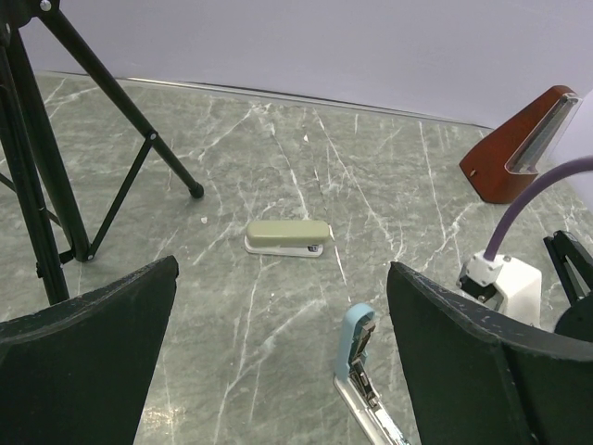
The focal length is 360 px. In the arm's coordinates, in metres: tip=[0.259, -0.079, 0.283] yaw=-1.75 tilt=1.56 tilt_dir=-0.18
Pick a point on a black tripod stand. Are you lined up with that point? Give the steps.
Black tripod stand: pixel (21, 134)
Where the gripper would land if lowered straight down: (212, 409)
Error right in the image ≈ -0.149 m
Error up in the image ≈ 0.094 m
Image right, in the arm's axes = (cos(yaw), sin(yaw)) = (cos(-1.75), sin(-1.75)) = (-0.178, -0.984)
Image up, in the arm's axes = (-sin(yaw), cos(yaw)) = (0.984, -0.178)
Move = error right × image right + error up × image up = -0.149 × (-0.178, -0.984) + 0.094 × (0.984, -0.178) = (0.119, 0.130) m
Target = tip + move = (0.259, -0.079) + (0.119, 0.130) = (0.378, 0.051) m
Length of the move = √(0.119² + 0.130²) = 0.176 m
Lined up (within 0.02 m)? 0.176 ≥ 0.02, so no
